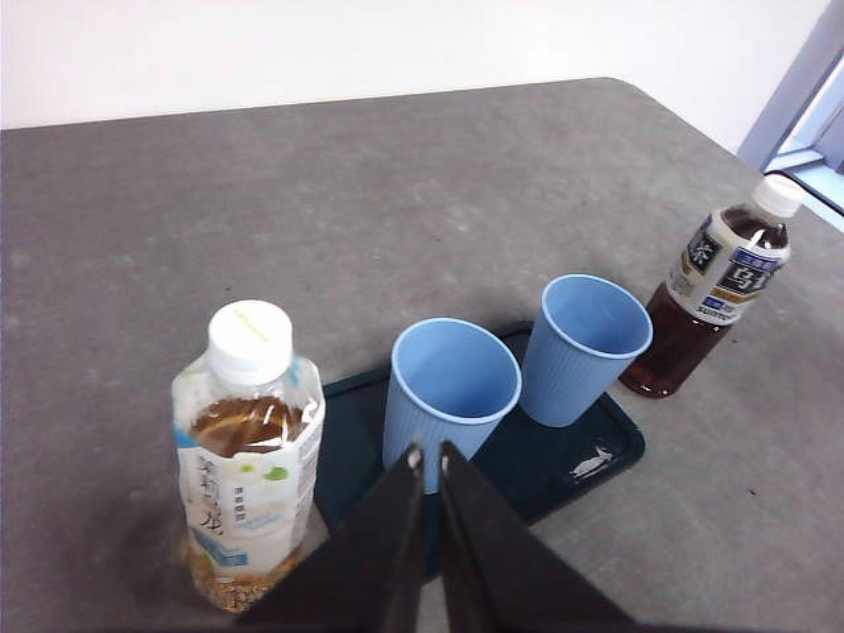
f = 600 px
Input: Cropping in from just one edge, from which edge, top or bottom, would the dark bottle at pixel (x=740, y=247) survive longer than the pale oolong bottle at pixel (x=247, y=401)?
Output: bottom
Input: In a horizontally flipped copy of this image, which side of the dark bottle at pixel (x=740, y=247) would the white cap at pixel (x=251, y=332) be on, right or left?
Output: right
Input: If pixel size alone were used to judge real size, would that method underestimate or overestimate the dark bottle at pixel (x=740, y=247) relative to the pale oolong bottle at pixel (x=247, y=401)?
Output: underestimate
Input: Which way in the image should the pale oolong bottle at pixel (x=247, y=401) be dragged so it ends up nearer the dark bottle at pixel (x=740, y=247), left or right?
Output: right
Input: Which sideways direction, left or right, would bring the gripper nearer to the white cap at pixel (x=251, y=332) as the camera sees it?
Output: left
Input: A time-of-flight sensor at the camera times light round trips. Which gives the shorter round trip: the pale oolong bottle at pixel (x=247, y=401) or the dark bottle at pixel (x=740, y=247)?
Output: the pale oolong bottle
